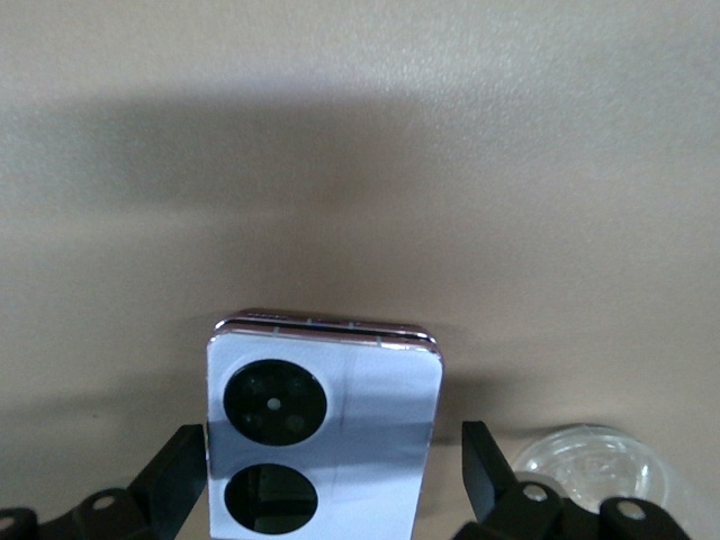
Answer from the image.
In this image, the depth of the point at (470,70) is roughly 116 mm.
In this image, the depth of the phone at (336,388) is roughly 137 mm.
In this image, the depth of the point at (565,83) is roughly 117 mm.
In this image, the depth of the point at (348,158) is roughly 123 mm.
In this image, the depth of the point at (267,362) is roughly 133 mm.
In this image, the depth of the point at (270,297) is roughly 136 mm.
